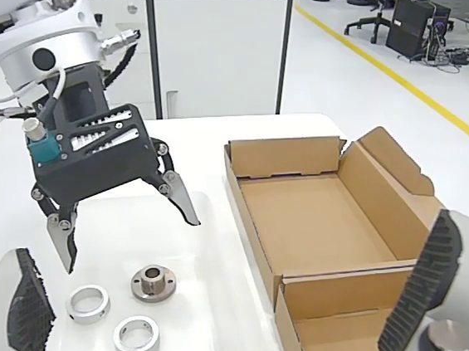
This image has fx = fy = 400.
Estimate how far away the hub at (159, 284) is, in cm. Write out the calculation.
True size ~ 5.6 cm
Opposite edges: (131, 284), (176, 284)
Size in the image = 176 - 131 = 45 px
Distance from the camera = focal length * true size / size in the image = 400 * 5.6 / 45 = 49.8 cm
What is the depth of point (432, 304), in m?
0.085
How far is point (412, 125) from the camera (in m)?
2.520
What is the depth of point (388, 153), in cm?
76.2
